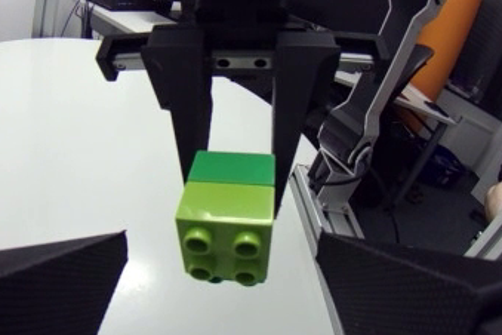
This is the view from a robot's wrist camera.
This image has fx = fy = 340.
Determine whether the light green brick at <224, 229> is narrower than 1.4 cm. No.
